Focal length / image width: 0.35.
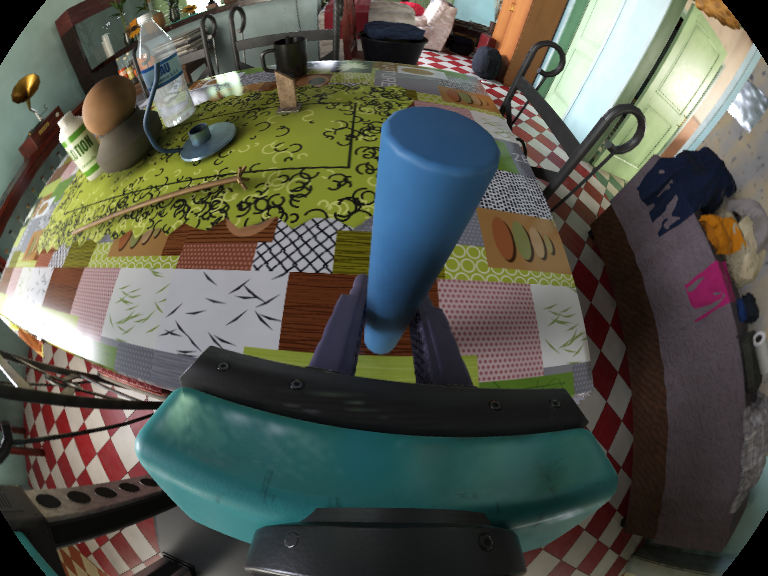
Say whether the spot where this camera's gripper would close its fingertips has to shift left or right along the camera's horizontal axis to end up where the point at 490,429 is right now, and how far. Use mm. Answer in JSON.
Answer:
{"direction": "right", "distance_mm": 25}

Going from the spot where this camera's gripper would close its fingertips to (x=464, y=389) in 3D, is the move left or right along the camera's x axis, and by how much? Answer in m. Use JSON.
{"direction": "right", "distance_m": 0.021}

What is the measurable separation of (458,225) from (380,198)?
0.023 m

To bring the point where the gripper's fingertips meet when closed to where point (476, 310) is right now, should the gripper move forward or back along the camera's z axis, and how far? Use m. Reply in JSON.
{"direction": "forward", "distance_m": 0.085}

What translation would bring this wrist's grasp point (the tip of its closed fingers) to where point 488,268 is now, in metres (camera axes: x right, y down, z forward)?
(0.127, -0.028, 0.110)

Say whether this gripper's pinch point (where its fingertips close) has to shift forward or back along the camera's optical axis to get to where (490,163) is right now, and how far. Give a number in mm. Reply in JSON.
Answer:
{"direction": "back", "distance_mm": 155}

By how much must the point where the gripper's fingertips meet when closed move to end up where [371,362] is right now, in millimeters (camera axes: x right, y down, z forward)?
(-17, 71, 52)

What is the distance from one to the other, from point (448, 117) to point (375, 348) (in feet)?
0.611

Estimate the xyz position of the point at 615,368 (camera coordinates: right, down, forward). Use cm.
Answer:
(129.5, 45.0, 105.2)

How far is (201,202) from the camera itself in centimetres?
32.4

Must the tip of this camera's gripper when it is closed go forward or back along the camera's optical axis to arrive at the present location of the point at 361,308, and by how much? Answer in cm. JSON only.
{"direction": "back", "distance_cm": 6.1}

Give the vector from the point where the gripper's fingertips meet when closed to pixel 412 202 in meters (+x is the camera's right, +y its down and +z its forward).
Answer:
(0.003, -0.024, -0.146)

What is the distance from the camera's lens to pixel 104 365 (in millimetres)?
210

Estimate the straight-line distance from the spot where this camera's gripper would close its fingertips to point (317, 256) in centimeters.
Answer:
13.2

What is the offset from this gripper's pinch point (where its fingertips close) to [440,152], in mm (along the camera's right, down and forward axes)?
(8, -33, -156)

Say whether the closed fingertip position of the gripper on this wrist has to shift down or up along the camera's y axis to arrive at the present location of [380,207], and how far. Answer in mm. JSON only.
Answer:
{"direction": "up", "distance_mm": 27}

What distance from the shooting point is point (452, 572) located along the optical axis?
22mm

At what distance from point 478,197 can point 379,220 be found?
0.101 feet

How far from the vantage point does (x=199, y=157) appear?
1.163ft

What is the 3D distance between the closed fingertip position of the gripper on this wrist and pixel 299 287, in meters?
0.125
